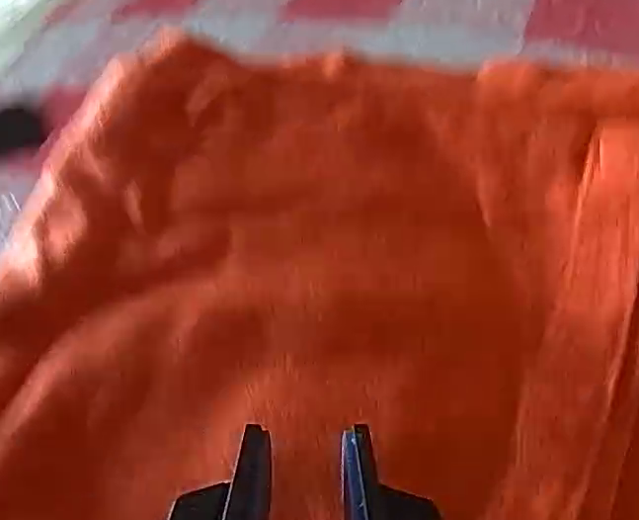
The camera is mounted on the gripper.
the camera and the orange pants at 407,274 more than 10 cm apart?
Yes.
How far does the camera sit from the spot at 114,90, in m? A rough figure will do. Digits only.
0.22
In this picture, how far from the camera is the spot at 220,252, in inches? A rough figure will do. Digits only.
7
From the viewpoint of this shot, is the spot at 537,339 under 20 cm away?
Yes.
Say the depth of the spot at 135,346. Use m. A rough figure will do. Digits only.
0.17
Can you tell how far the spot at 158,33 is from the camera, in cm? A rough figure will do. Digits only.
29
